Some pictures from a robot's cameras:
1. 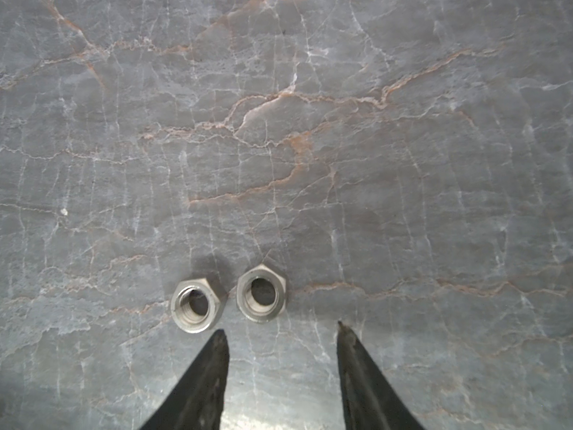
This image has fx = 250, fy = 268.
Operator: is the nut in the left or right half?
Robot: left
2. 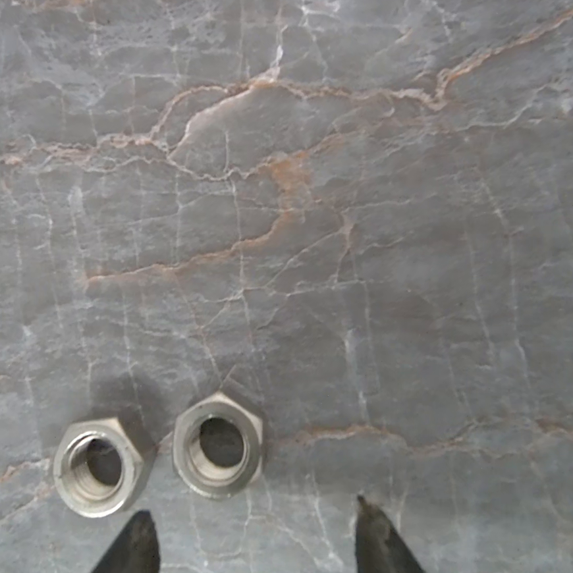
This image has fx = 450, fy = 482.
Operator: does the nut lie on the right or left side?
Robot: left
